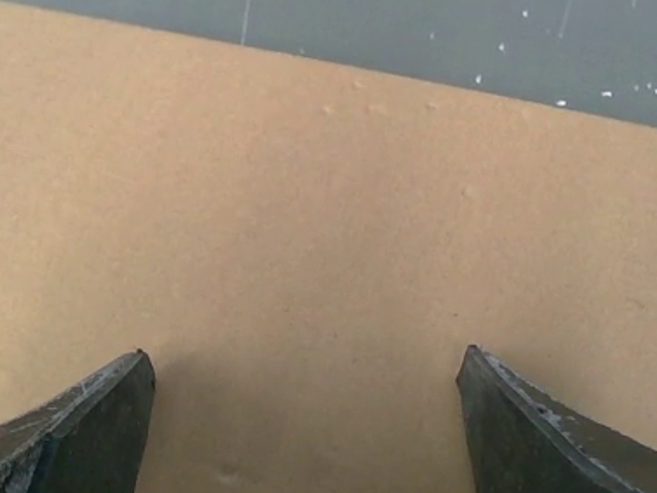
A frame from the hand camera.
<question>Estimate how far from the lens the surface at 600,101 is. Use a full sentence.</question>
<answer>Looking through the camera, the surface at 600,101 is about 0.245 m away.</answer>
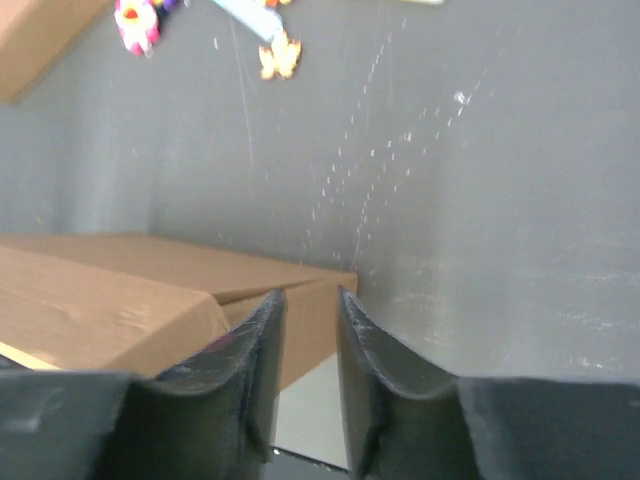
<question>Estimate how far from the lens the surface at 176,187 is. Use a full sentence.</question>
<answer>Looking through the camera, the surface at 176,187 is about 0.435 m away.</answer>
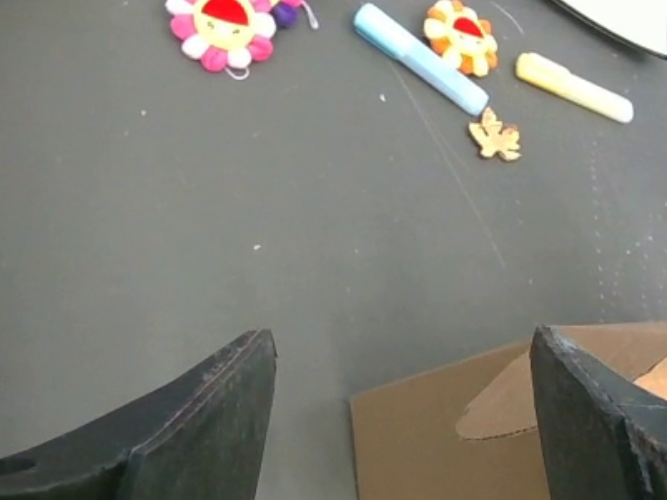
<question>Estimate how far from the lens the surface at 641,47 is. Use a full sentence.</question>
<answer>Looking through the camera, the surface at 641,47 is about 0.590 m away.</answer>
